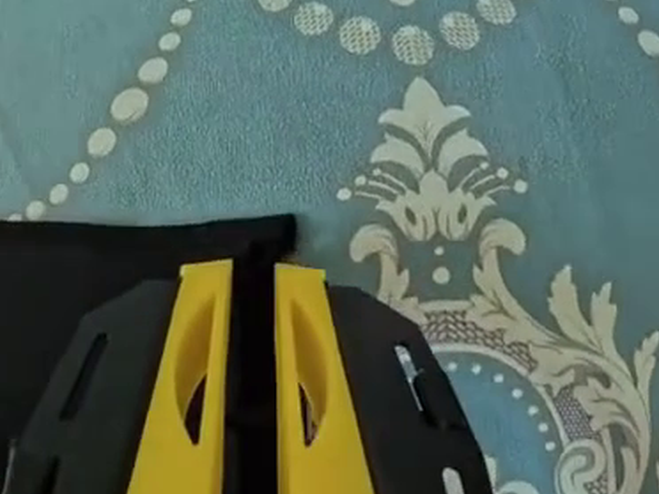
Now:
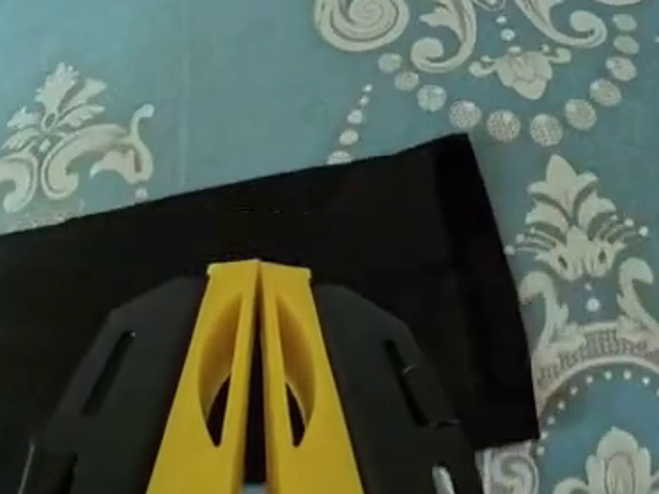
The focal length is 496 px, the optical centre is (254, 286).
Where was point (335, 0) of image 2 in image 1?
out of view
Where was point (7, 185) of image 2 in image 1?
out of view
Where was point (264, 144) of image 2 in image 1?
[72, 47]
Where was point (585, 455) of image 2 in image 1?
hidden
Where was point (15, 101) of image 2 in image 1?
out of view
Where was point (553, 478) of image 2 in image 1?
hidden
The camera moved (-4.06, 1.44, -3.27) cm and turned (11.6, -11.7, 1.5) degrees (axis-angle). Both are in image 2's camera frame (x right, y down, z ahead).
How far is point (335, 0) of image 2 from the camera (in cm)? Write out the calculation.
Same point in image 1: out of view, so can't triangulate
Estimated depth ≈ 24.9 cm
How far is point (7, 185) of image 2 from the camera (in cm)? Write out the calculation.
Same point in image 1: out of view, so can't triangulate
Estimated depth ≈ 32.3 cm
